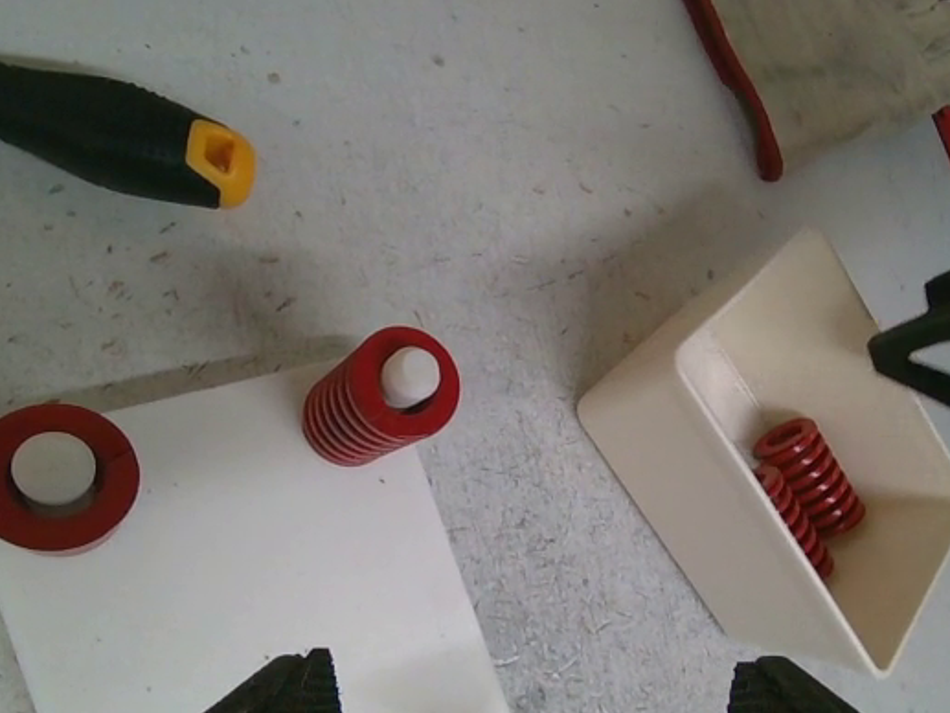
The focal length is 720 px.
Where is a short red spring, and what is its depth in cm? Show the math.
Pixel: (792, 447)
Opposite edges: (775, 428), (856, 526)
Size in the image = sqrt((856 - 775)^2 + (526 - 428)^2) = 127 px
Real size ≈ 5.7 cm
Distance from the camera = focal length * real size / size in the image = 720 * 5.7 / 127 = 32.3 cm
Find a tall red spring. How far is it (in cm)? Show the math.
Pixel: (351, 427)
Opposite edges: (345, 361), (416, 439)
Size in the image = sqrt((416 - 345)^2 + (439 - 361)^2) = 105 px
Real size ≈ 2.6 cm
Distance from the camera = focal length * real size / size in the image = 720 * 2.6 / 105 = 17.8 cm
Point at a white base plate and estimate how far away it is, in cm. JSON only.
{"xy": [254, 552], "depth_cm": 20.6}
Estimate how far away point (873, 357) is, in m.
0.27
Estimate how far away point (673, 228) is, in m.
0.34
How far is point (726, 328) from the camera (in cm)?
32.9
